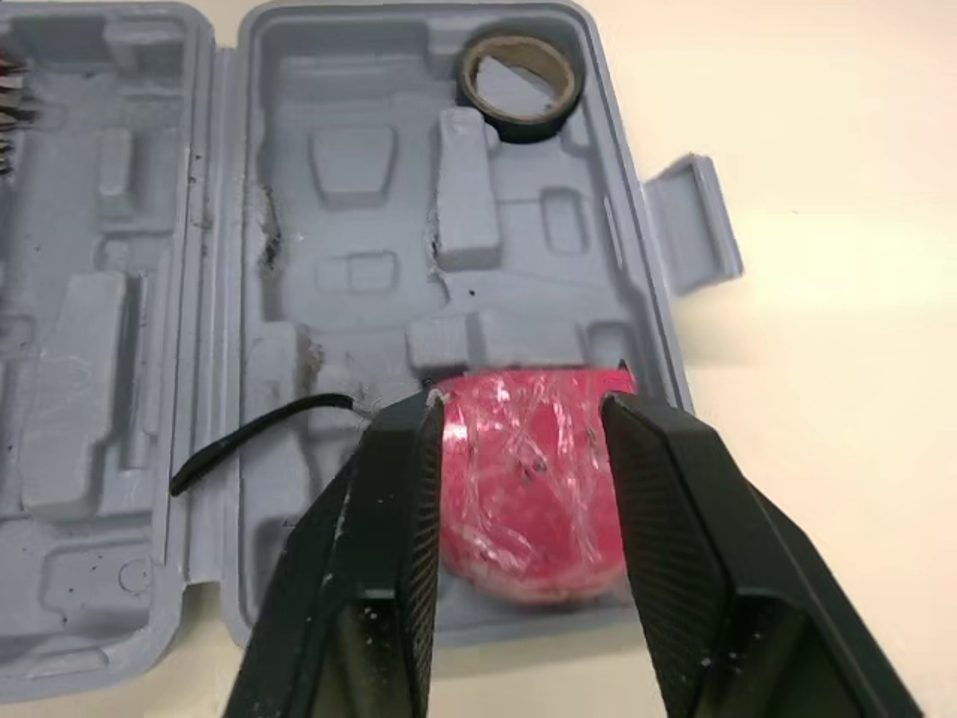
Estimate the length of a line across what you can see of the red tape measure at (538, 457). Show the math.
Real span ~ 5.7 cm
Endpoints: (538, 370), (538, 603)
Span in the image = 603 - 370 = 233 px
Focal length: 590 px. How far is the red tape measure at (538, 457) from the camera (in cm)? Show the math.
Distance = focal length * real span / span in the image = 590 * 5.7 / 233 = 14.4 cm
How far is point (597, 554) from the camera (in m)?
0.132
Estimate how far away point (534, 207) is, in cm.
18.9
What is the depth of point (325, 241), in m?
0.183
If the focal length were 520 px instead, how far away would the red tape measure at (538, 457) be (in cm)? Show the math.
Distance = focal length * real span / span in the image = 520 * 5.7 / 233 = 12.7 cm
